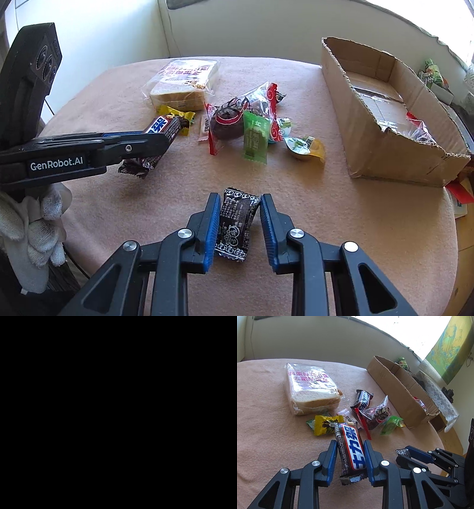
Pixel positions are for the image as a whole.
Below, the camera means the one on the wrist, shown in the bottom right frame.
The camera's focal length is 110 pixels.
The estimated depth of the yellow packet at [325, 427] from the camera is fourteen centimetres.
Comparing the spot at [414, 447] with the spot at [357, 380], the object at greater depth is the spot at [357, 380].
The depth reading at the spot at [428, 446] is twenty-three centimetres.
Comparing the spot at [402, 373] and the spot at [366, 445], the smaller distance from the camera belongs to the spot at [366, 445].
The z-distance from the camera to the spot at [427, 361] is ninety-two centimetres.
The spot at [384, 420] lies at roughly seventeen centimetres from the camera.
